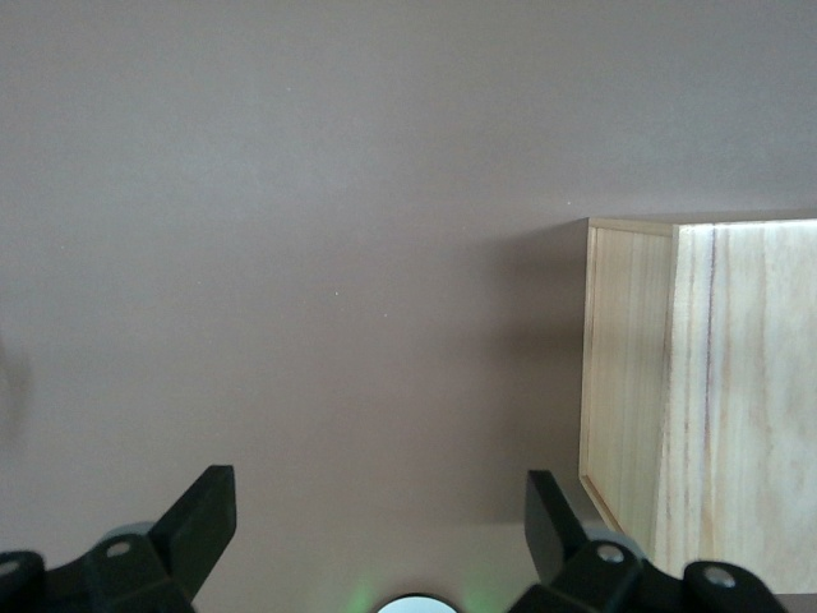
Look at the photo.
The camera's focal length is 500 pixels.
### How far is the block at <698, 452> in front of your fingers, counting only the direction they point in cm? No need to be exact.
26 cm.

### From the jaws, how far left or right is the block at <698, 452> in cm? No need to be exact.
Right by 26 cm.

